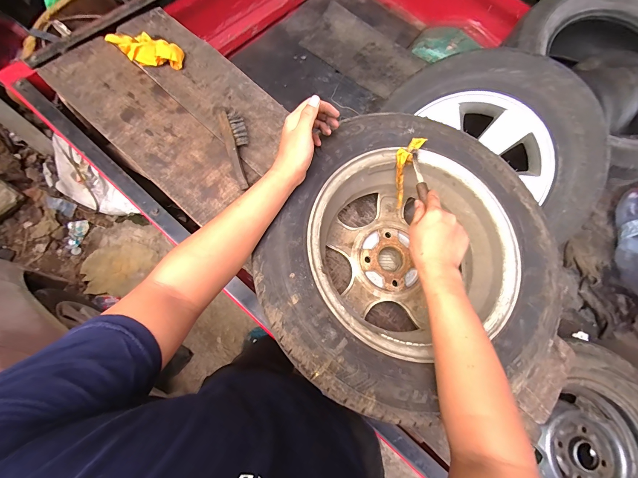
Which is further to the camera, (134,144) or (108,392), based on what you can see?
(134,144)

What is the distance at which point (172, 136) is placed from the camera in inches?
24.18

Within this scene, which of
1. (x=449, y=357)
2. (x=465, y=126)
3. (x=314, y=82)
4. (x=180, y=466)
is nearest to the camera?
(x=180, y=466)

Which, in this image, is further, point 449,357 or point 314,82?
point 314,82

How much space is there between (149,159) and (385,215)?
0.520m

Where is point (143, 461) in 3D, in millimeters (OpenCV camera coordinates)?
(-113, 144, 181)

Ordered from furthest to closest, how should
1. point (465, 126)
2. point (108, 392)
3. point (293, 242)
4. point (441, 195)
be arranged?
point (465, 126) → point (441, 195) → point (293, 242) → point (108, 392)

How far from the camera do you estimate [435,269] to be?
0.386 metres

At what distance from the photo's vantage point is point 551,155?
0.602 m

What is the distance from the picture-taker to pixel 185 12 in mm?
890

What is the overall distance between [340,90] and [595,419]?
50.99 inches

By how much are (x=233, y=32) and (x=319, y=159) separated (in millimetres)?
965

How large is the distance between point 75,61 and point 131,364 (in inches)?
29.08

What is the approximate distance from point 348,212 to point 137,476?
0.527m

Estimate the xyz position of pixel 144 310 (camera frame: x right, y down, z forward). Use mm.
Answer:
(-186, 76, 298)

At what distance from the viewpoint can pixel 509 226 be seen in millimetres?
488

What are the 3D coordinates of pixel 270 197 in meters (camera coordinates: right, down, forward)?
(-0.068, -0.058, 0.390)

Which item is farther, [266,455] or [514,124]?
[514,124]

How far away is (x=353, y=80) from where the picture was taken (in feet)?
3.702

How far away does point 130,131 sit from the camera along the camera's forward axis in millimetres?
604

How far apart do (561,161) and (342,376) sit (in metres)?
0.632

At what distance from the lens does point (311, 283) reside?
41.4 cm

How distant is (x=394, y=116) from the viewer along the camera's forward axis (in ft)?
1.702
